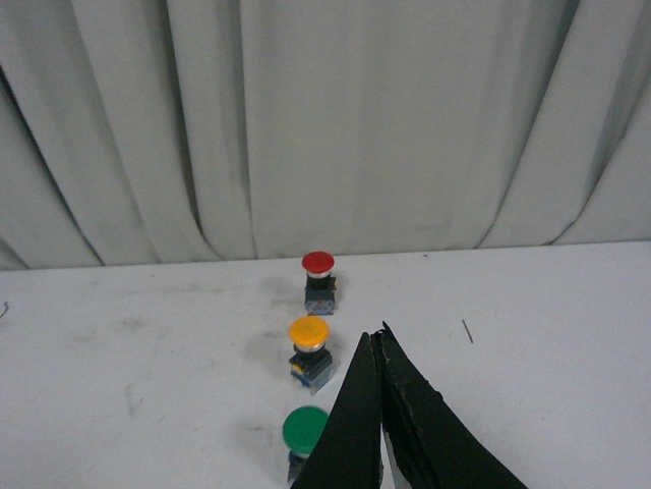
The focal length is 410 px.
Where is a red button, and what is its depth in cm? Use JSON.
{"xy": [317, 262], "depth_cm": 47.2}
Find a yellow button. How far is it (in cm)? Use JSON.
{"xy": [308, 331], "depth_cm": 38.1}
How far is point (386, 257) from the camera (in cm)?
60.4
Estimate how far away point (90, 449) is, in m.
0.368
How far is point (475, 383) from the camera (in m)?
0.419
